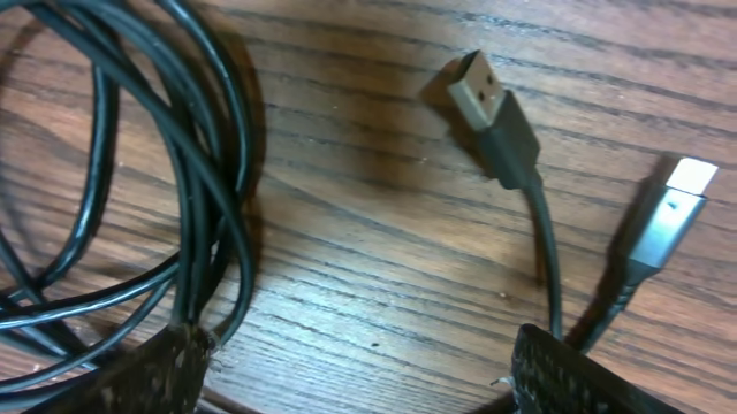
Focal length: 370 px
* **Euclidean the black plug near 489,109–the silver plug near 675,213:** 2.3 inches
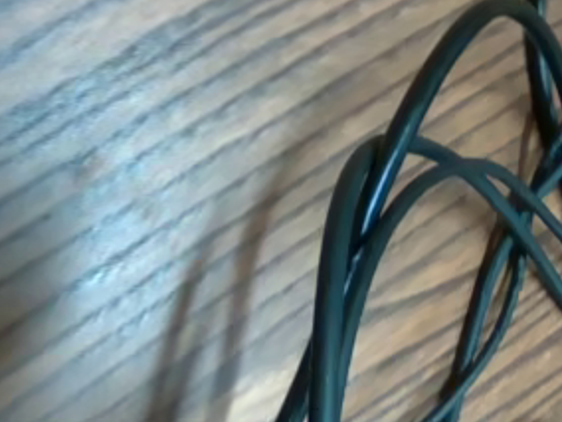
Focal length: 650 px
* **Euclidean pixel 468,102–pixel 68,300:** 4.6 inches
